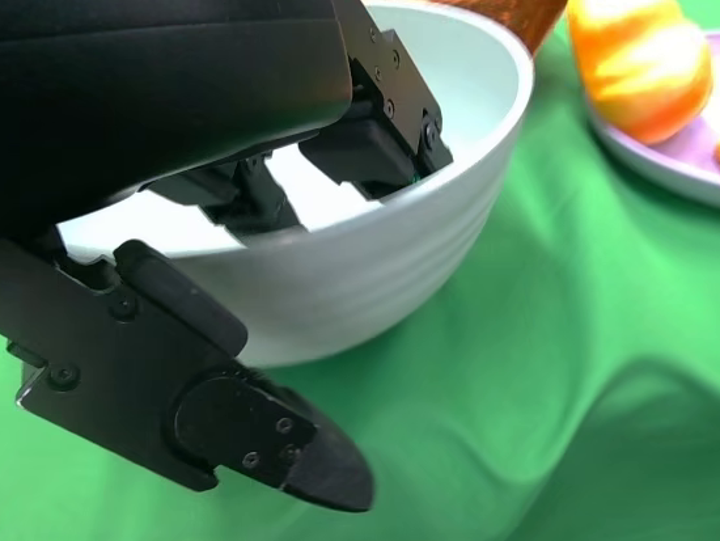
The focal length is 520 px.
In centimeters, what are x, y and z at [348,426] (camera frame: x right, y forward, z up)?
(-0.4, 18.7, -5.6)

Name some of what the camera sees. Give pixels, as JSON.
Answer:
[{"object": "bowl", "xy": [382, 256]}]

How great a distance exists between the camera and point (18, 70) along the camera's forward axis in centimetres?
4.8

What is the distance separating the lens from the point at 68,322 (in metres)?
0.067

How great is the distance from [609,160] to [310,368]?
20.6cm

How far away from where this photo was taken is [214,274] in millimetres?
105

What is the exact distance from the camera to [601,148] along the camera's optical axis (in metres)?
0.294

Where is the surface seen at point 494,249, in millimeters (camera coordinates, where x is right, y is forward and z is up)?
(65, 246, 10)

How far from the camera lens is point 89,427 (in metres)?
0.071

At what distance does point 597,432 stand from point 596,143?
0.616 feet

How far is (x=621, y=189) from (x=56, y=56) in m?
0.276

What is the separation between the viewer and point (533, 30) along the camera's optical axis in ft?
1.056

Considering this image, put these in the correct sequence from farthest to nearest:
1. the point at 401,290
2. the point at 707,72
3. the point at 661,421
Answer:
the point at 707,72 > the point at 661,421 > the point at 401,290

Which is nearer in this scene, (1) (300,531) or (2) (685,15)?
(1) (300,531)

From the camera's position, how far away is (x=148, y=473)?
0.599 ft

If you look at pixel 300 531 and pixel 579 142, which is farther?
pixel 579 142

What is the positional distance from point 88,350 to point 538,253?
21.1 cm

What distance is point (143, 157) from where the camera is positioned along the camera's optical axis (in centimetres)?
5.8
